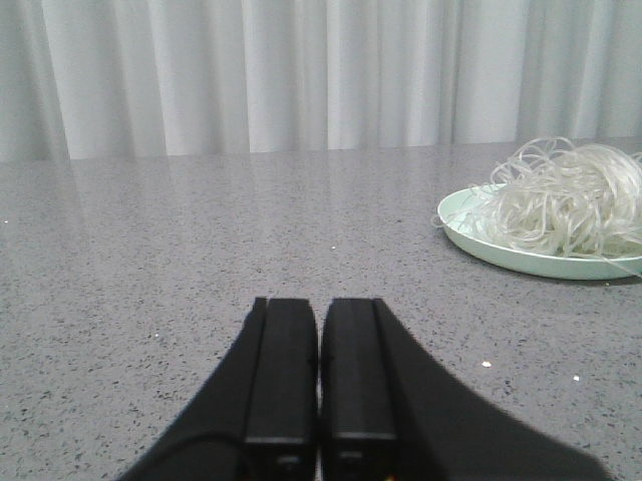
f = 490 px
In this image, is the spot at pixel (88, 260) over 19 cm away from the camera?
Yes
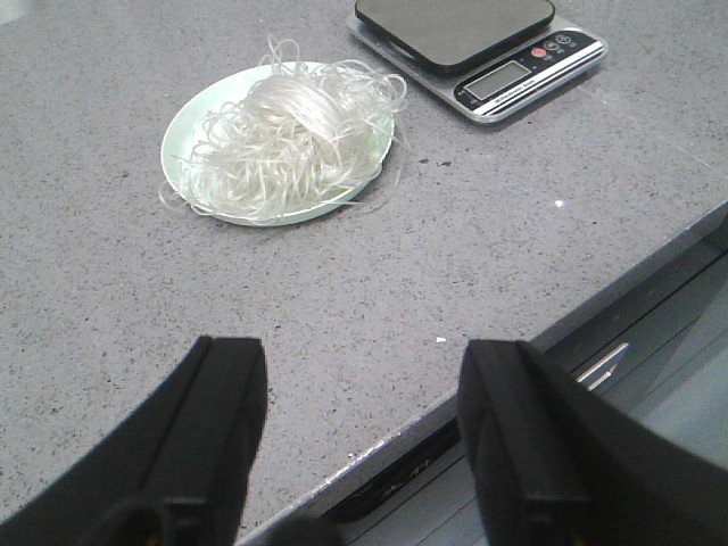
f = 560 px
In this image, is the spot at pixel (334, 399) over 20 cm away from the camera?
Yes
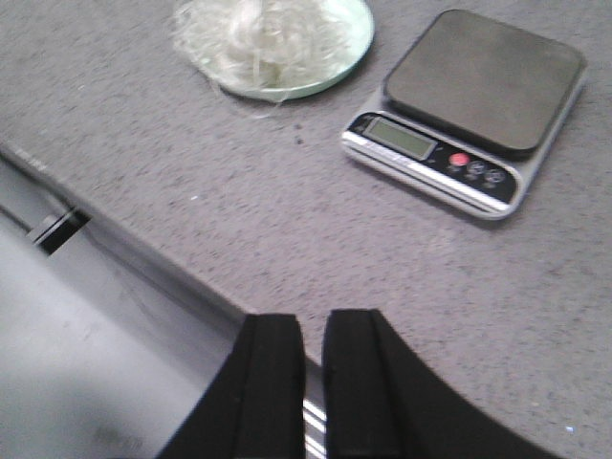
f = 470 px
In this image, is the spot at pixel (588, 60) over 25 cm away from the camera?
Yes
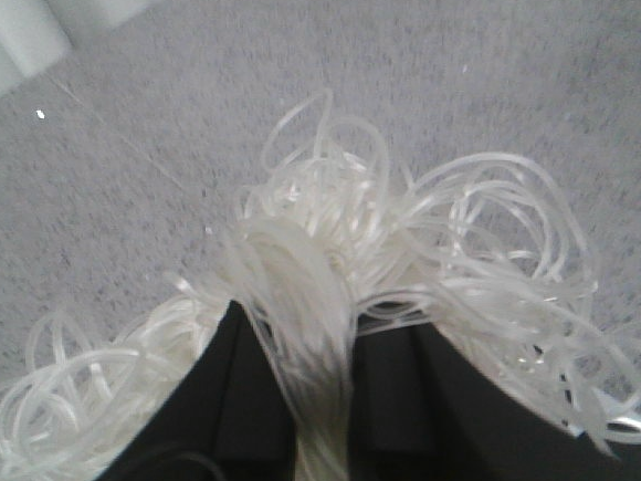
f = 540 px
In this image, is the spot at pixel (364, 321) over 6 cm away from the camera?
Yes
